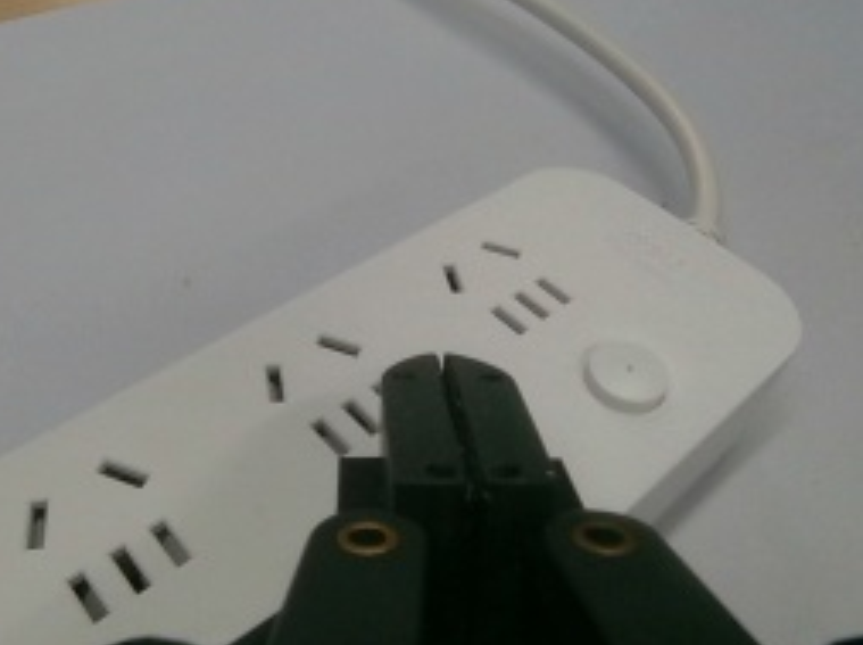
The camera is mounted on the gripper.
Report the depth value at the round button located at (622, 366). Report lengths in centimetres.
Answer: roughly 12.8 centimetres
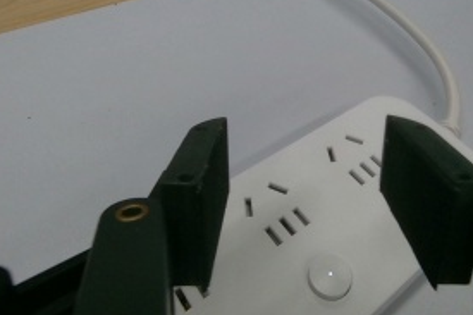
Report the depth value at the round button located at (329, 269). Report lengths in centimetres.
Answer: roughly 12.2 centimetres
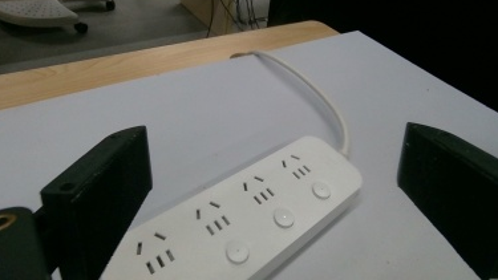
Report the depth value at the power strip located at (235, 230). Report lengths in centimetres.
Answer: roughly 19.3 centimetres
